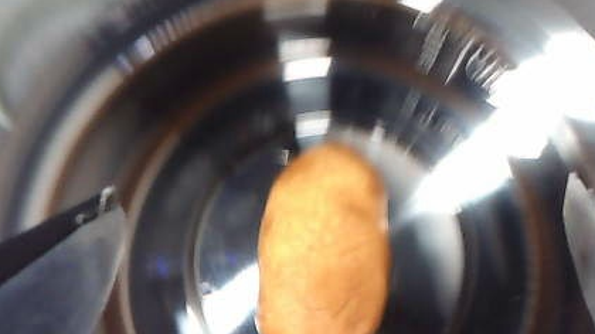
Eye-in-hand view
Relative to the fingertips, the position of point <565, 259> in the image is lower.
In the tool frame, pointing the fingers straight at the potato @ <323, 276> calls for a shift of 9 millimeters to the left and 79 millimeters down.
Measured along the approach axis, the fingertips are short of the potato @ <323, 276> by 79 millimeters.
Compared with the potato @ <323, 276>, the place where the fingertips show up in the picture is higher.
